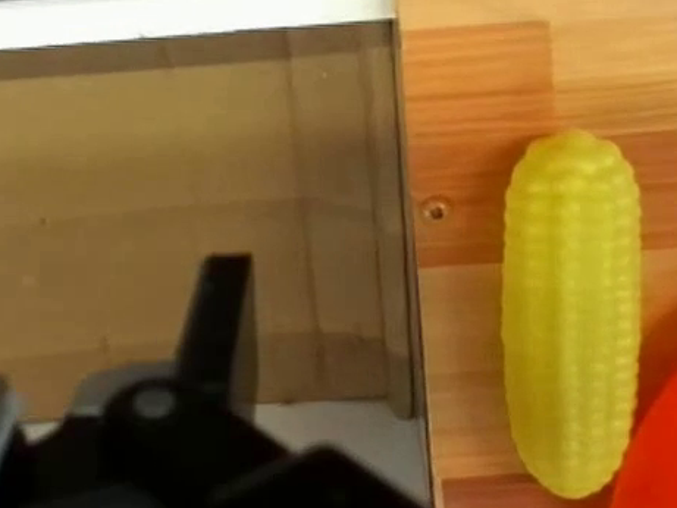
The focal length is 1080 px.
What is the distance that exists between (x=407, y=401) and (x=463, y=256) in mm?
119

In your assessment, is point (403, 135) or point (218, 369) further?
point (403, 135)

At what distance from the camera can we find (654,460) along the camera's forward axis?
252 mm

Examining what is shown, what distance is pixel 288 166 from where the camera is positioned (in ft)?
1.221

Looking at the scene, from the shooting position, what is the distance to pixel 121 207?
38.0 centimetres

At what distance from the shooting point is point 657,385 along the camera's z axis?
0.283 metres

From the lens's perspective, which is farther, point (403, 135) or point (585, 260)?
point (403, 135)

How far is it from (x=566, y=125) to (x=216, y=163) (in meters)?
0.146

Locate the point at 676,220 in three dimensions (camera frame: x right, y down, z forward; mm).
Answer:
(86, -9, 272)

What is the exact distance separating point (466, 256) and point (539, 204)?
47mm

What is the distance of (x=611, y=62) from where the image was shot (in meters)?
0.259

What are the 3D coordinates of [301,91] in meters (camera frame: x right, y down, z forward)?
(-0.012, -0.055, 0.360)

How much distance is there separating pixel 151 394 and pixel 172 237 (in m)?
0.272

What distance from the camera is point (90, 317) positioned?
0.395 m

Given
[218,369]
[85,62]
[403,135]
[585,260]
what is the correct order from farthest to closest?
[85,62]
[403,135]
[585,260]
[218,369]

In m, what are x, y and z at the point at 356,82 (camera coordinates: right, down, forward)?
(0.006, -0.057, 0.357)

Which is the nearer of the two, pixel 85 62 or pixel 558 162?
pixel 558 162

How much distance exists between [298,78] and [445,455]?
137 millimetres

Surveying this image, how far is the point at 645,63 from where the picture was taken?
25.9 centimetres

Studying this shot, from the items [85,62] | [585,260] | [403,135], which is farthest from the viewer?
[85,62]

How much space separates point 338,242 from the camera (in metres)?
0.381

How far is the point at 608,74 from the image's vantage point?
26.0cm
